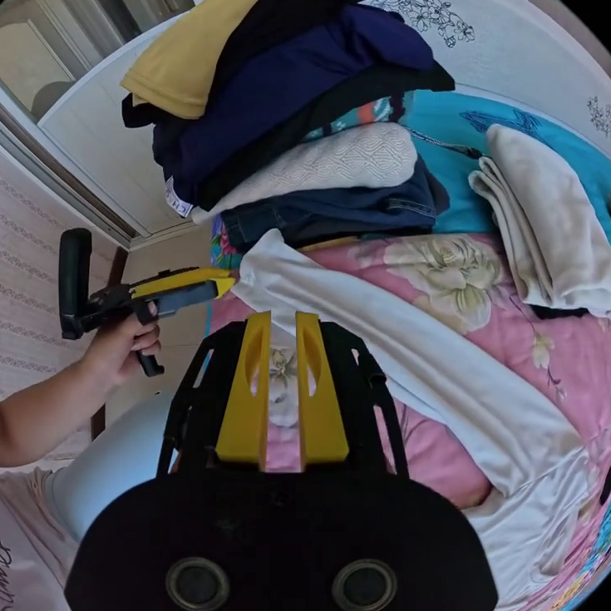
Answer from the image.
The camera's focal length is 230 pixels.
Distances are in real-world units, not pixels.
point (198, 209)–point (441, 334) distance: 40.0 cm
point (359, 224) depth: 35.0 cm
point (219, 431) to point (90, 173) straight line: 152.9 cm
